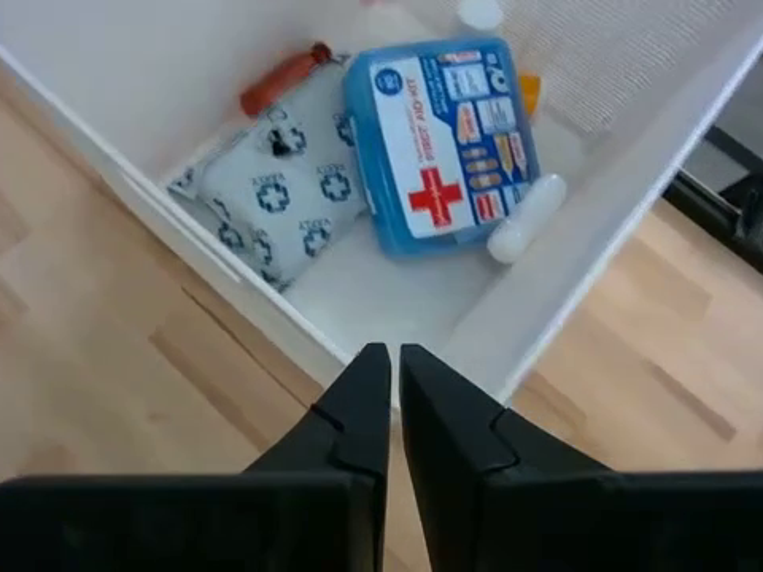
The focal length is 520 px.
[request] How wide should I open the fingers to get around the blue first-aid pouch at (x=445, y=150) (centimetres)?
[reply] 13.8
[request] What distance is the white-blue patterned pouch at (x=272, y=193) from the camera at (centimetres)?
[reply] 38.5
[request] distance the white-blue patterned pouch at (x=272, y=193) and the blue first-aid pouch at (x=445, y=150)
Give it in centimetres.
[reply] 13.3
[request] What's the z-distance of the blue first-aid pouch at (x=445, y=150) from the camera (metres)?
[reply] 0.385
